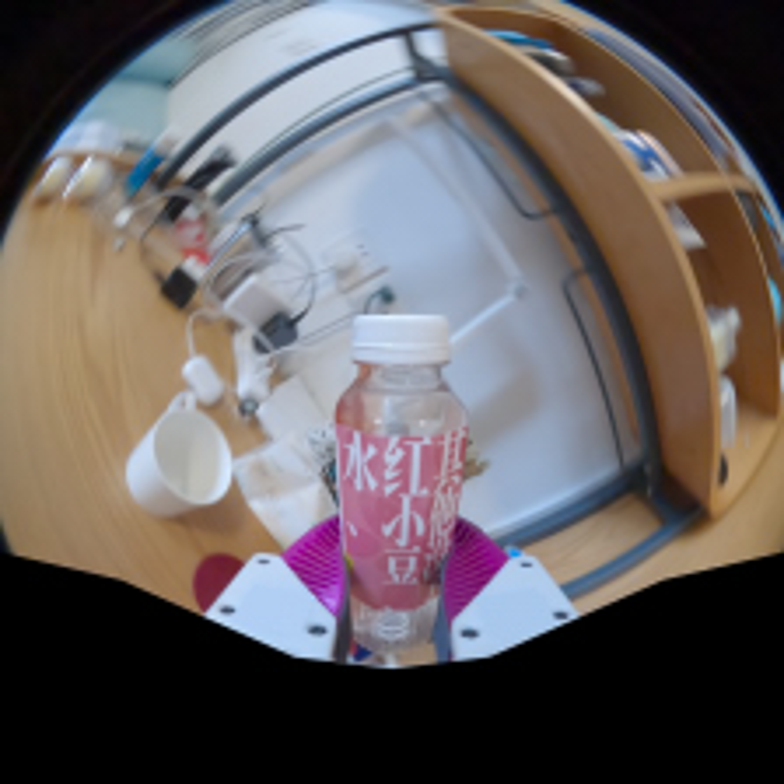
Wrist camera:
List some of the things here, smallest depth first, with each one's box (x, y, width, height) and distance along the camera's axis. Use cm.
1. dark red round object: [192, 553, 53, 59]; 22.1 cm
2. white mug: [126, 392, 105, 126]; 23.1 cm
3. white power adapter: [182, 357, 42, 49]; 30.3 cm
4. white cable: [203, 224, 98, 77]; 34.6 cm
5. white power adapter: [224, 273, 66, 56]; 37.8 cm
6. black power adapter: [252, 312, 46, 42]; 39.1 cm

